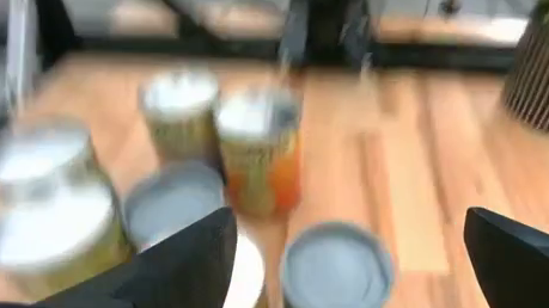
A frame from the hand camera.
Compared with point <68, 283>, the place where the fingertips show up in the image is higher.
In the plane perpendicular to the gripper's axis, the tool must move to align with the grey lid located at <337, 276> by 0.001 meters to the left and 0.087 meters down.
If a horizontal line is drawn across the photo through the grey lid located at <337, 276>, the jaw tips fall above it.
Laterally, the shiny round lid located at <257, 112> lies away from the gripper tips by 0.059 meters to the left.
